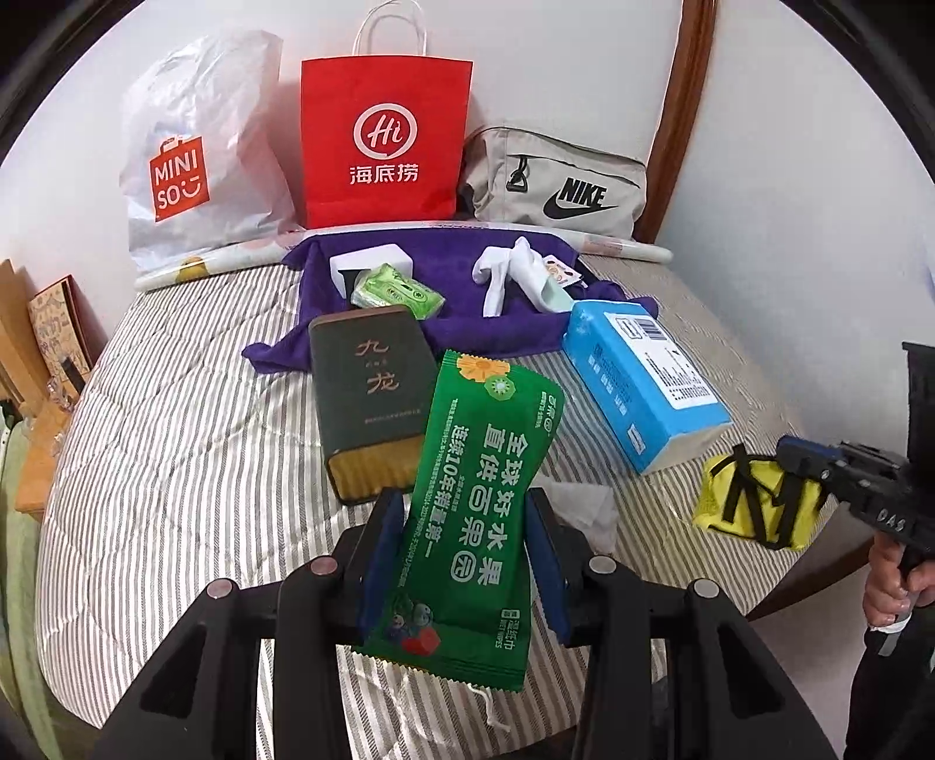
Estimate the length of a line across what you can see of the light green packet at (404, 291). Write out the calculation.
Real size ≈ 8.6 cm
Opposite edges: (355, 281), (445, 300)
Size in the image = √((445 - 355)² + (300 - 281)²) = 92 px
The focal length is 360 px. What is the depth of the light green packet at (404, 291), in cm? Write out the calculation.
Depth = focal length · real size / size in the image = 360 · 8.6 / 92 = 33.7 cm
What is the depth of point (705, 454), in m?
0.28
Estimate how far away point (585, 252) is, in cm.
52.3
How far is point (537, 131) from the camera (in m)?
0.43
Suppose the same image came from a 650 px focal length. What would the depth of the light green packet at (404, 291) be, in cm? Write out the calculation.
Depth = focal length · real size / size in the image = 650 · 8.6 / 92 = 60.8 cm
